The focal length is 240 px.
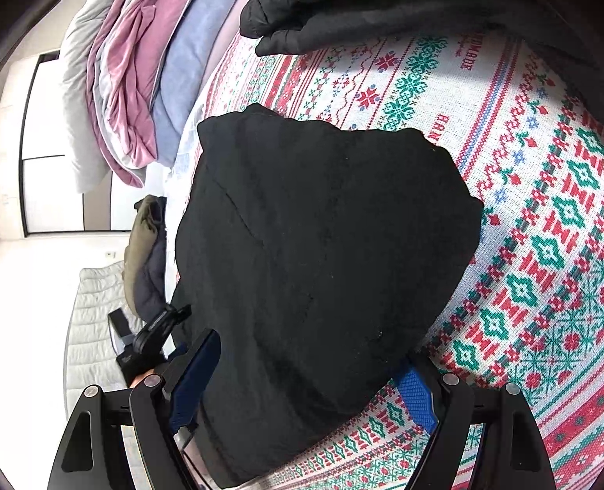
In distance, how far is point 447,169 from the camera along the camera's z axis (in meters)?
0.073

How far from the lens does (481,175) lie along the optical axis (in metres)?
0.072

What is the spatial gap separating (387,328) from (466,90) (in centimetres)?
10.8

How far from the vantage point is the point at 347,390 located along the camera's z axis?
0.091m

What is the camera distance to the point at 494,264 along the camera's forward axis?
71 millimetres

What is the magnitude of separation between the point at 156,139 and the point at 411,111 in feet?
1.914

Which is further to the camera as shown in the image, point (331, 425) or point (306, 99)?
point (306, 99)

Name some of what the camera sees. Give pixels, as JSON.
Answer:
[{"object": "quilted white cover", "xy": [93, 324]}]

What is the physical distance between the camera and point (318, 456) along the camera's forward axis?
146 millimetres

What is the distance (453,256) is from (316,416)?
10.6 centimetres

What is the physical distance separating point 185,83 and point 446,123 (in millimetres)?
558

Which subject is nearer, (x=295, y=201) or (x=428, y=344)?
(x=428, y=344)

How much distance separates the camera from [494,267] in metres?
0.071

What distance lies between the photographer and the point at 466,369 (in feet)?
0.245

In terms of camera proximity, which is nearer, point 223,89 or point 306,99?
point 306,99

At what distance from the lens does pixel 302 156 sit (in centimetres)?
11.5

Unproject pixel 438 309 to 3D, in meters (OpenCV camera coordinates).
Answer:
(0.050, 0.023, 0.075)

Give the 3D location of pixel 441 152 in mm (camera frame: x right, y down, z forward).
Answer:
(52, -36, 75)
